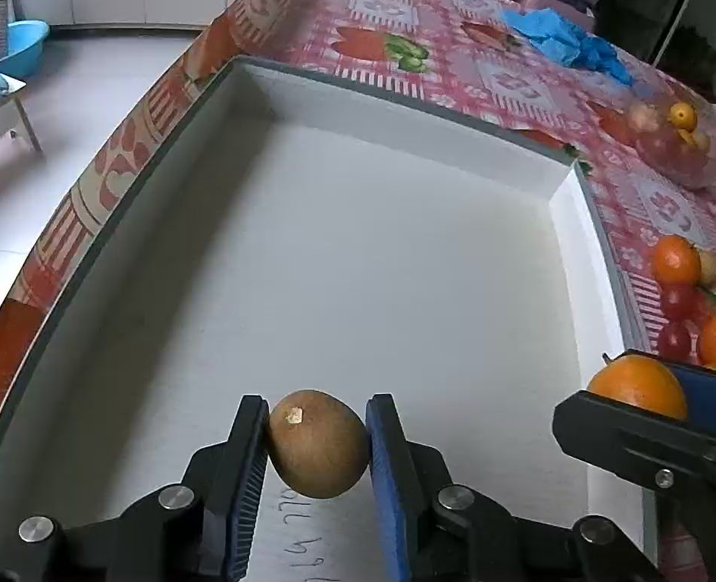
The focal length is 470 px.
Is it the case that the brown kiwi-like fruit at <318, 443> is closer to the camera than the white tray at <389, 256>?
yes
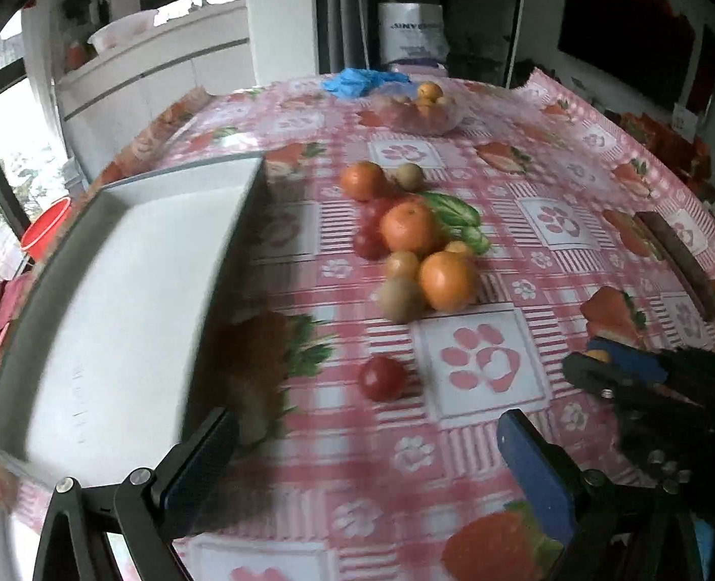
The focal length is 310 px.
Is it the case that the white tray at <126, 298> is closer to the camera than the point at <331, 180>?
yes
